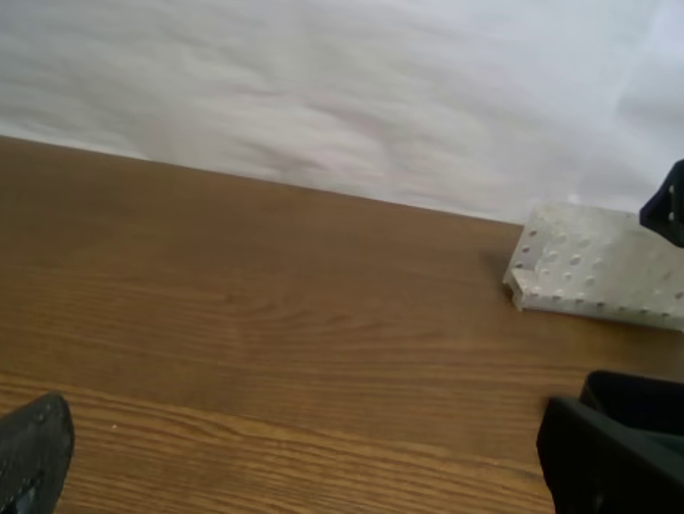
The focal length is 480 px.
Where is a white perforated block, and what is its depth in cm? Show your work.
Pixel: (597, 268)
Opposite edges: (617, 319), (632, 214)
Size in pixels = sqrt((632 - 617)^2 + (319 - 214)^2) = 106 px
True size ≈ 10.3 cm
Depth = focal length * true size / size in pixels = 480 * 10.3 / 106 = 46.6 cm
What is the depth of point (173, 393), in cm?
31.7
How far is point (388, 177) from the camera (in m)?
0.623
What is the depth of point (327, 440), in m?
0.302
